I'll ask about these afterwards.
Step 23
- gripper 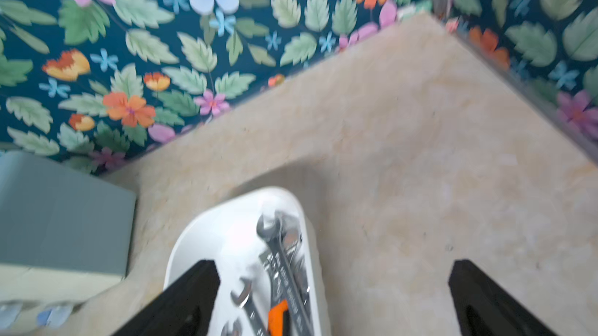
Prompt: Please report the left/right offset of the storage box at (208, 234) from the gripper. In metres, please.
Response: left 0.139

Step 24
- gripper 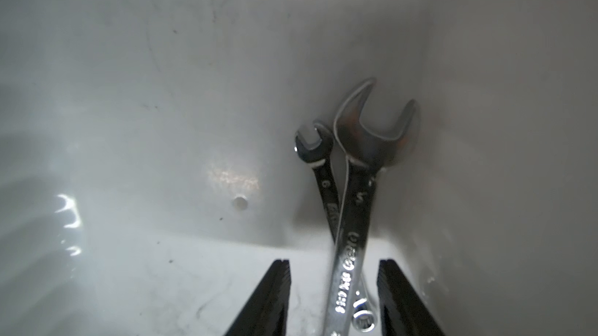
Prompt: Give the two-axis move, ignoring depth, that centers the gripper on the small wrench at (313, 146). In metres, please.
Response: left 0.003; up 0.044

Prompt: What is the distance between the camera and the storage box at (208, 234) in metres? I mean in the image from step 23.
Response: 0.303

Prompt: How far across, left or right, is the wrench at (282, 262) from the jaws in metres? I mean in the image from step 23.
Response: left 0.045

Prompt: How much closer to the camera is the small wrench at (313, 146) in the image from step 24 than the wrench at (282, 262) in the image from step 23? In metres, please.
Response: 0.198

